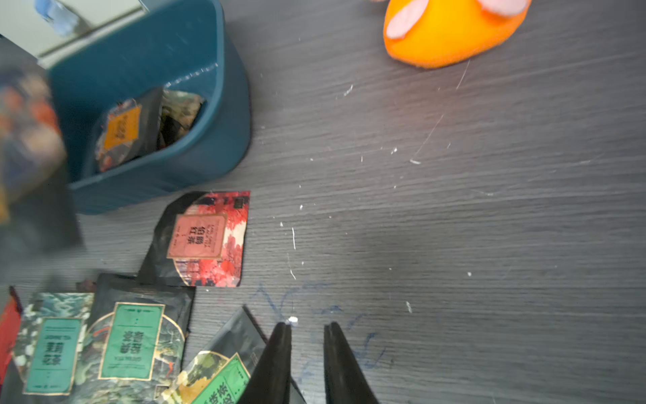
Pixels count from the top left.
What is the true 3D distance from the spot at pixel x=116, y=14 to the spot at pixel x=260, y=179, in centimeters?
24.7 cm.
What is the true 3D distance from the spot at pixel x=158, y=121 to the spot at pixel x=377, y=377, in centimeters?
26.7 cm.
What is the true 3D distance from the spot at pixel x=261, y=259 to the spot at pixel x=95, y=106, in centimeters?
28.5 cm.
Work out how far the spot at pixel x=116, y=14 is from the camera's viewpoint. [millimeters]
250 mm.
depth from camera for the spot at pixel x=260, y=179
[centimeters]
20.9 cm.
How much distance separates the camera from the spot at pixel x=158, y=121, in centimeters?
21.6 cm.
